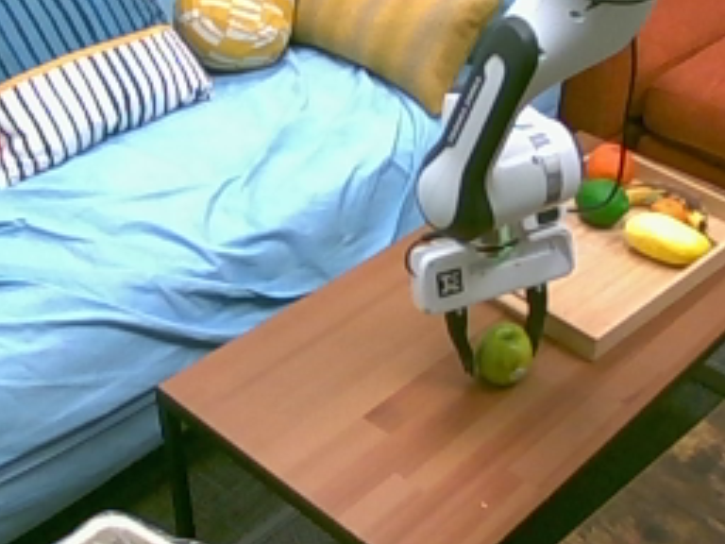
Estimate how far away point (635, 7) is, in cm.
97.3
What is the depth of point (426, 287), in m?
1.271
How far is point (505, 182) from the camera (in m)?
1.112
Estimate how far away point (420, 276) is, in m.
1.268
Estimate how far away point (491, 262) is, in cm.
129.4
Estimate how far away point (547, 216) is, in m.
1.281
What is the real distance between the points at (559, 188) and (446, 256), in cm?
17.2
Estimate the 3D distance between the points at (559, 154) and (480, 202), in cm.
11.1
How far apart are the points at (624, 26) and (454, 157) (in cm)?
20.7
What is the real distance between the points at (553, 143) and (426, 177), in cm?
13.5
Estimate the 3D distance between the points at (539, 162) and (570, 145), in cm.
4.4
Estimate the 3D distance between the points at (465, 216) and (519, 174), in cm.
7.1
